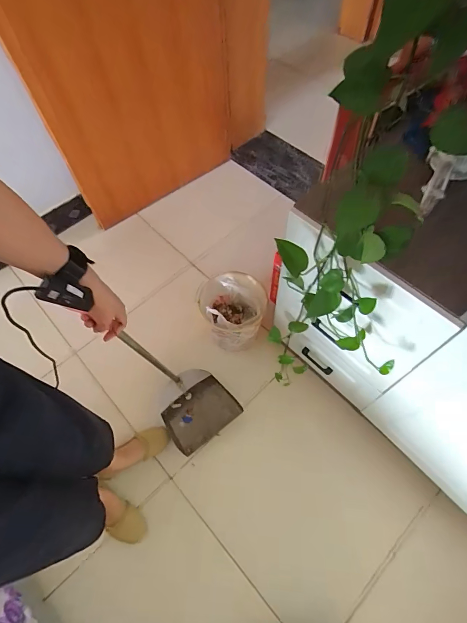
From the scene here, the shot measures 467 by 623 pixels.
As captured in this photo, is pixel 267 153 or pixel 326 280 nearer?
pixel 326 280

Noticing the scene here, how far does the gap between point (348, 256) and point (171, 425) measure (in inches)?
31.44

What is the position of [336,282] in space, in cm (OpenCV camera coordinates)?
(19.4, -5.5, 64.4)

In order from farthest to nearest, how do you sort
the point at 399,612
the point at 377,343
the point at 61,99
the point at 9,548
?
the point at 61,99 → the point at 399,612 → the point at 377,343 → the point at 9,548

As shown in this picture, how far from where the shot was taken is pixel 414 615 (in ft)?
3.16

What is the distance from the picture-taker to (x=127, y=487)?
42.95 inches

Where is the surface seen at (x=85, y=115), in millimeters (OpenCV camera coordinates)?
(-636, -840, 1465)

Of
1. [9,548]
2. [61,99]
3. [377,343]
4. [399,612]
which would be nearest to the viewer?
[9,548]

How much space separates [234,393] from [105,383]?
0.47 meters

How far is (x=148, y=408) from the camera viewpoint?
3.844 ft

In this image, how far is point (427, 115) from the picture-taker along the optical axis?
0.66 meters

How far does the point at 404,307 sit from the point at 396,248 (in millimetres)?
127

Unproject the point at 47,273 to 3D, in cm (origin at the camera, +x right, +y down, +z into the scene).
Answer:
(-24.1, -5.0, 44.3)

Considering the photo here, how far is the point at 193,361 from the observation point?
114.5cm

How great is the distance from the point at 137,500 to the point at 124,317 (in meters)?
0.76

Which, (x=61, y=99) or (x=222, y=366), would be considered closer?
(x=222, y=366)

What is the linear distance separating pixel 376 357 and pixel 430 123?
1.655 feet

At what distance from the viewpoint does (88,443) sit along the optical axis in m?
0.90

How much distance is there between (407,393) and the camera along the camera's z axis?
0.83m

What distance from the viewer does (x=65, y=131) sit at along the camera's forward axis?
4.867 ft

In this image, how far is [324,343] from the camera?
94.8cm

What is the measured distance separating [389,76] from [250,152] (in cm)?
127.9

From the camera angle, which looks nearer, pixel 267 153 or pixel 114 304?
pixel 114 304
